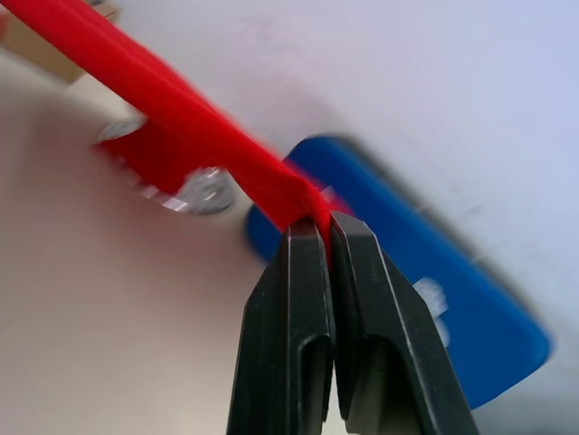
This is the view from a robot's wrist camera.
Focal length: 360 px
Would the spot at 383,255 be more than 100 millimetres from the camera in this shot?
no
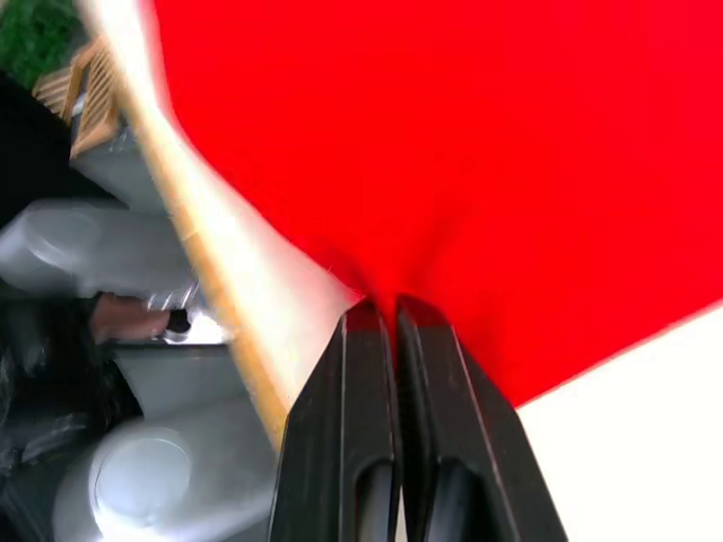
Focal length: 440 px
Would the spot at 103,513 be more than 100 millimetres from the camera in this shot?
yes
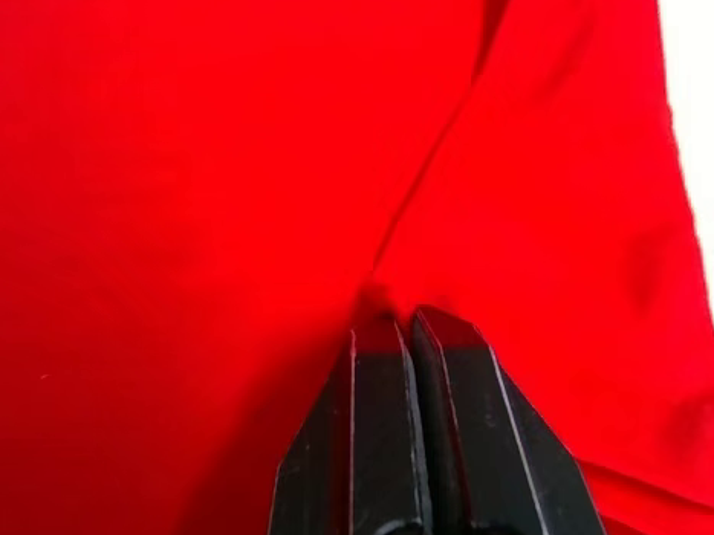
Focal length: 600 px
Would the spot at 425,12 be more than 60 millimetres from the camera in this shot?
yes
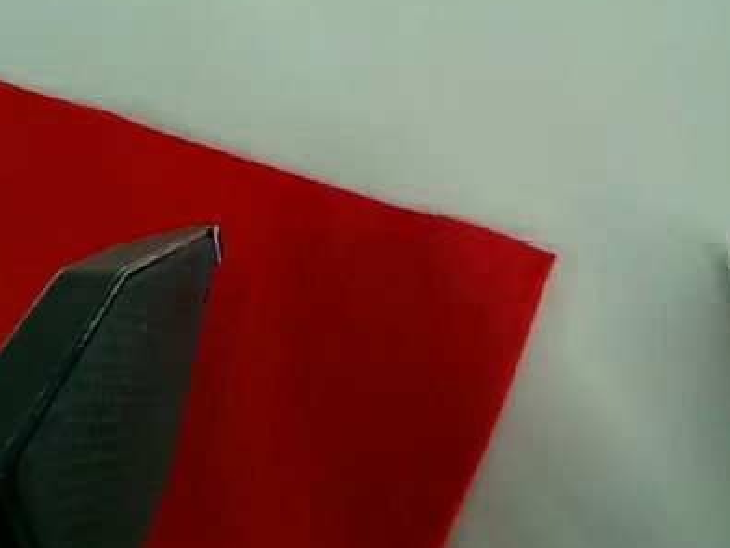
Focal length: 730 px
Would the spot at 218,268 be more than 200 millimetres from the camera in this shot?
no
